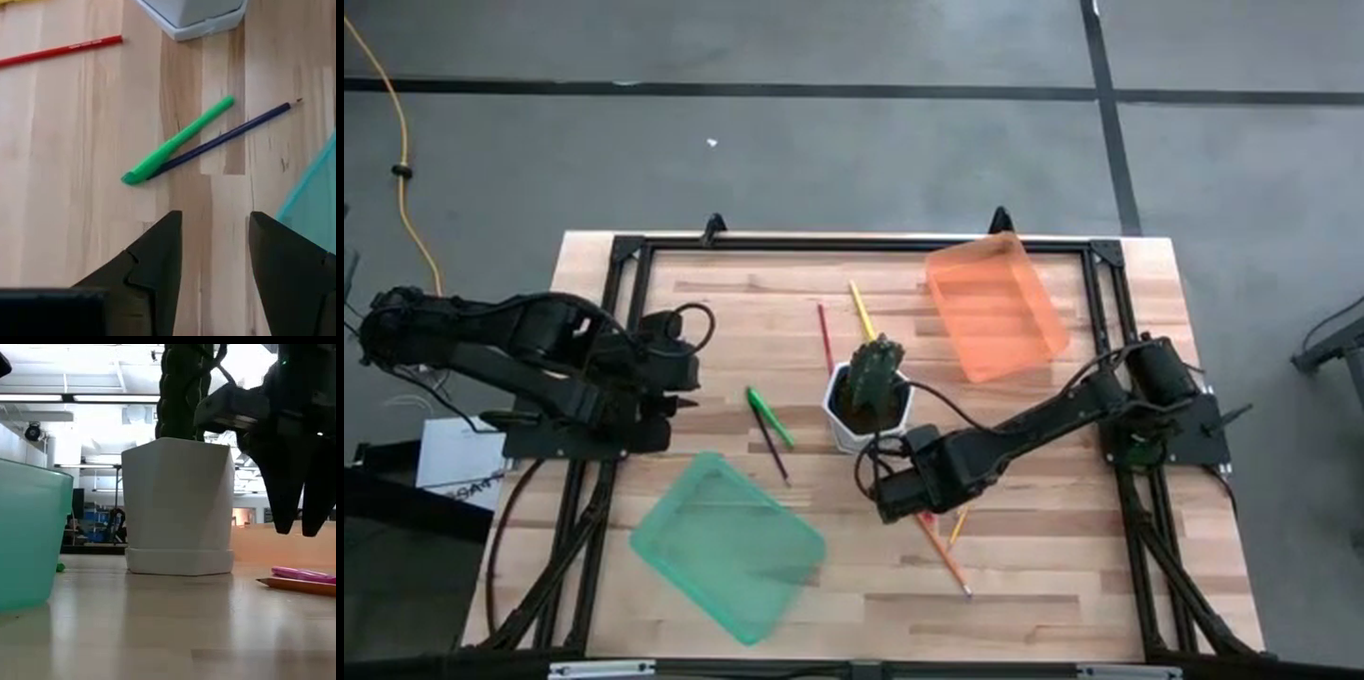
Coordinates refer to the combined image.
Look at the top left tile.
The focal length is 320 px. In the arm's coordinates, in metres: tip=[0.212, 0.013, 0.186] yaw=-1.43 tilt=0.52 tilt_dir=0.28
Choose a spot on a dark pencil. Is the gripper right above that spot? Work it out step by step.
Dark pencil: pixel (227, 136)
Spot straight below the gripper: (220, 225)
Error right in the image: about 0.008 m
Error up in the image: about 0.087 m
Image right, in the arm's axes = (cos(yaw), sin(yaw)) = (cos(-1.43), sin(-1.43)) = (0.140, -0.990)
Image up, in the arm's axes = (-sin(yaw), cos(yaw)) = (0.990, 0.140)
Move = error right * image right + error up * image up = 0.008 * (0.140, -0.990) + 0.087 * (0.990, 0.140) = (0.087, 0.004) m
Goal = tip + move = (0.212, 0.013) + (0.087, 0.004) = (0.299, 0.017) m
Distance to move = sqrt(0.087^2 + 0.004^2) = 0.087 m
Lined up (within 0.02 m)? 0.087 >= 0.02, so no
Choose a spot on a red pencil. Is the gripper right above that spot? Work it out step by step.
Red pencil: pixel (45, 54)
Spot straight below the gripper: (220, 225)
Error right in the image: about -0.184 m
Error up in the image: about 0.182 m
Image right, in the arm's axes = (cos(yaw), sin(yaw)) = (cos(-1.43), sin(-1.43)) = (0.140, -0.990)
Image up, in the arm's axes = (-sin(yaw), cos(yaw)) = (0.990, 0.140)
Move = error right * image right + error up * image up = -0.184 * (0.140, -0.990) + 0.182 * (0.990, 0.140) = (0.154, 0.208) m
Goal = tip + move = (0.212, 0.013) + (0.154, 0.208) = (0.366, 0.221) m
Distance to move = sqrt(0.154^2 + 0.208^2) = 0.259 m
Lined up (within 0.02 m)? 0.259 >= 0.02, so no
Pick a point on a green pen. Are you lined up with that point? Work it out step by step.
Green pen: pixel (175, 143)
Spot straight below the gripper: (220, 225)
Error right in the image: about -0.043 m
Error up in the image: about 0.080 m
Image right, in the arm's axes = (cos(yaw), sin(yaw)) = (cos(-1.43), sin(-1.43)) = (0.140, -0.990)
Image up, in the arm's axes = (-sin(yaw), cos(yaw)) = (0.990, 0.140)
Move = error right * image right + error up * image up = -0.043 * (0.140, -0.990) + 0.080 * (0.990, 0.140) = (0.073, 0.054) m
Goal = tip + move = (0.212, 0.013) + (0.073, 0.054) = (0.285, 0.067) m
Distance to move = sqrt(0.073^2 + 0.054^2) = 0.091 m
Lined up (within 0.02 m)? 0.091 >= 0.02, so no
